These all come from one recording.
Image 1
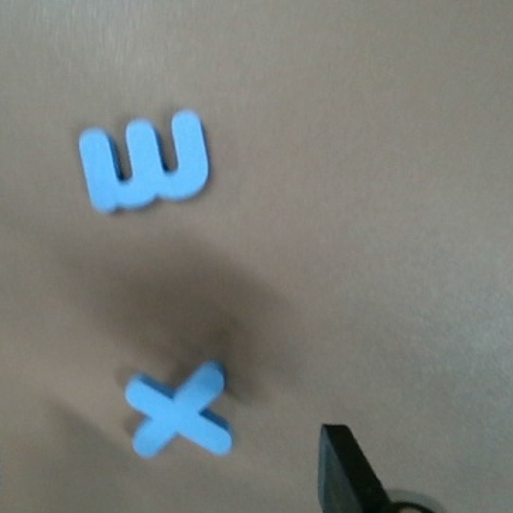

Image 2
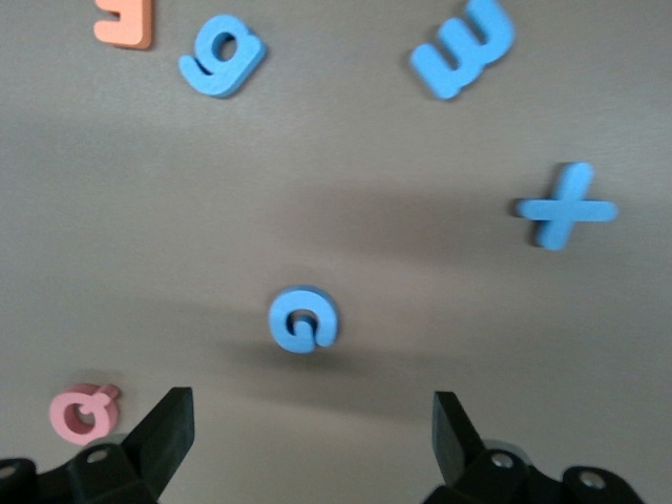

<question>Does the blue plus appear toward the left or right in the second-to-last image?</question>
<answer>left</answer>
